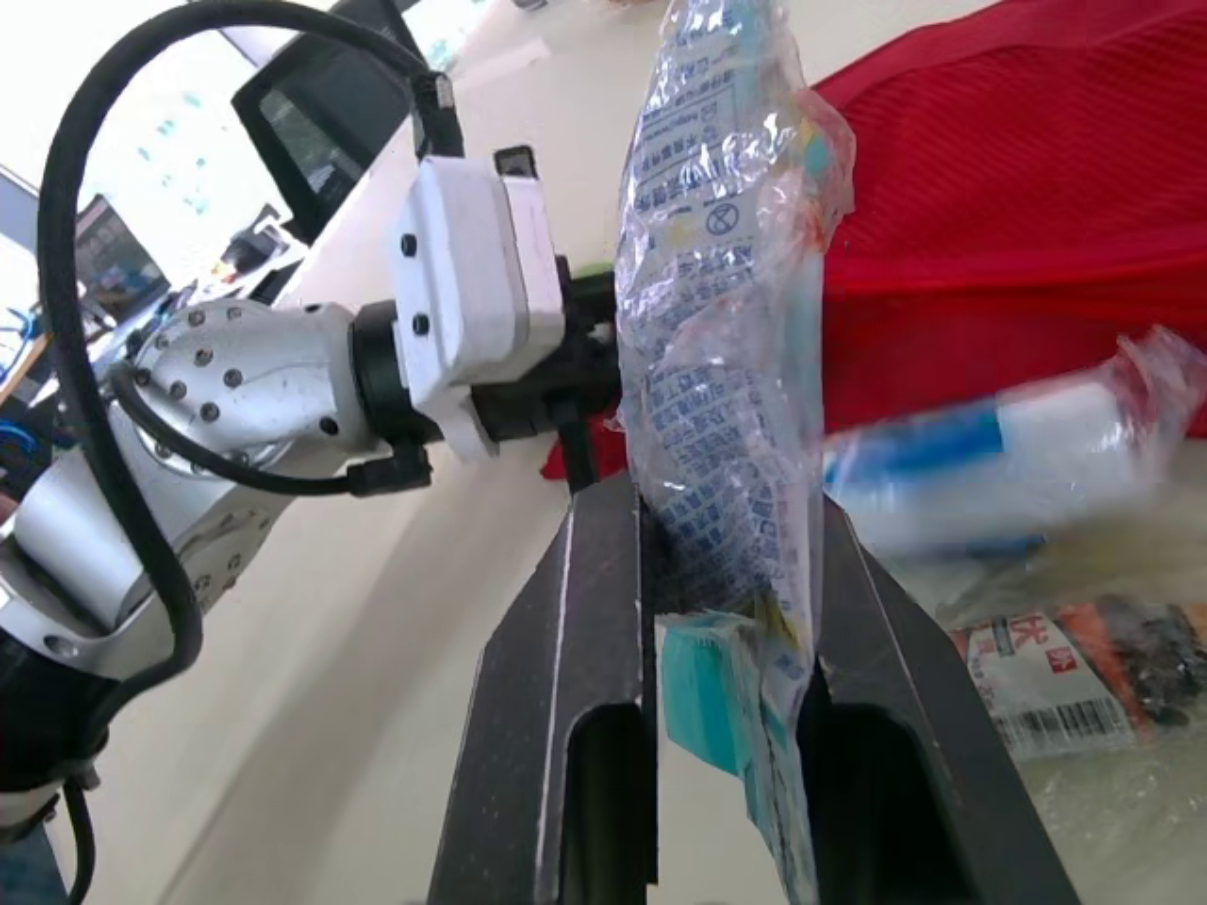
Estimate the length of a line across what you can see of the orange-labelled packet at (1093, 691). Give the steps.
Physical size: about 2.5 cm
Endpoints: (1075, 605), (1106, 747)
Size in the image = sqrt((1106 - 1075)^2 + (747 - 605)^2) = 145 px
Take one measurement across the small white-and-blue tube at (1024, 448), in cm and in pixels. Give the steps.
Physical size: about 3.5 cm
Endpoints: (1005, 390), (1052, 529)
Size in the image = sqrt((1052 - 1005)^2 + (529 - 390)^2) = 147 px
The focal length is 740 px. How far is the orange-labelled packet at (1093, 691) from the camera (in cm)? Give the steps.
Depth = focal length * physical size / size in the image = 740 * 2.5 / 145 = 12.8 cm
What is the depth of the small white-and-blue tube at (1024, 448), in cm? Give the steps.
Depth = focal length * physical size / size in the image = 740 * 3.5 / 147 = 17.6 cm
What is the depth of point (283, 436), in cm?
21.7
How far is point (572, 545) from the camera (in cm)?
7.6
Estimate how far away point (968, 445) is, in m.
0.171
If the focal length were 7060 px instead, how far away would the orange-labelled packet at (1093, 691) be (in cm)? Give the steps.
Depth = focal length * physical size / size in the image = 7060 * 2.5 / 145 = 121.7 cm
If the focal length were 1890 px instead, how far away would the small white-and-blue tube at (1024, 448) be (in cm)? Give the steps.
Depth = focal length * physical size / size in the image = 1890 * 3.5 / 147 = 45.0 cm
